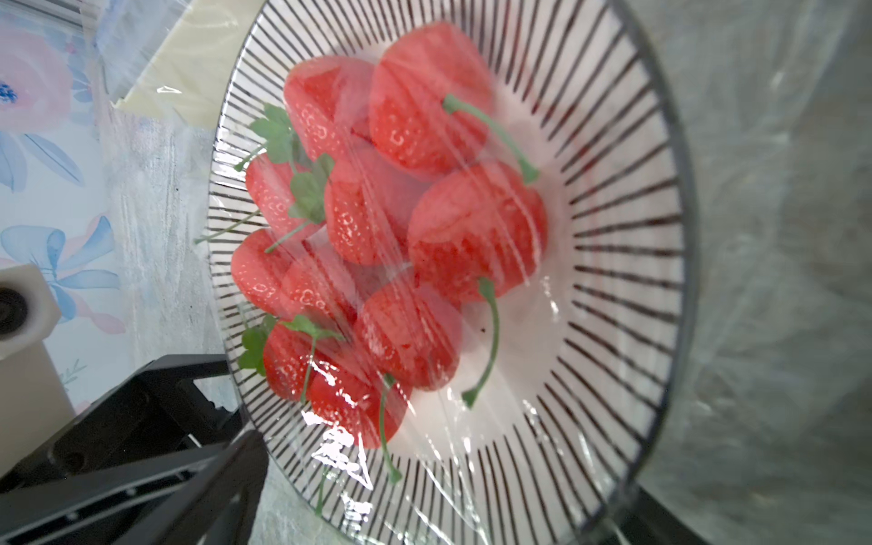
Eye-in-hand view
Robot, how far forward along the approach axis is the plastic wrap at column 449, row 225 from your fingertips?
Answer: 0.8 inches.
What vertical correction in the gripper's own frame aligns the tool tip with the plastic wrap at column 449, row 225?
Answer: 2.4 inches up.
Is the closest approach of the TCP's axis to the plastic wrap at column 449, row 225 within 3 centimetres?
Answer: No.
